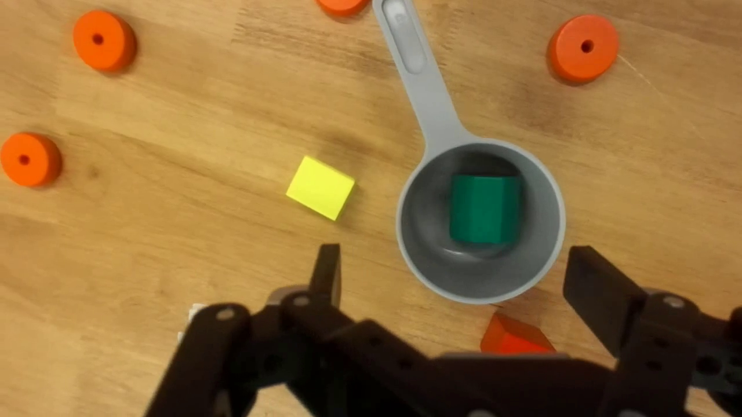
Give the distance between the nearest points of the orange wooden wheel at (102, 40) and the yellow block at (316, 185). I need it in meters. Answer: 0.132 m.
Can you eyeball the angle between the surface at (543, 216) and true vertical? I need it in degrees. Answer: 7 deg.
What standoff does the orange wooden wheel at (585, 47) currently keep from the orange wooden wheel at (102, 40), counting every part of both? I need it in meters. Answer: 0.257 m.
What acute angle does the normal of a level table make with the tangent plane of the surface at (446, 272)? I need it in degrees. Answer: 8 deg.
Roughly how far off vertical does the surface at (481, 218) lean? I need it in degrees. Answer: 88 deg.
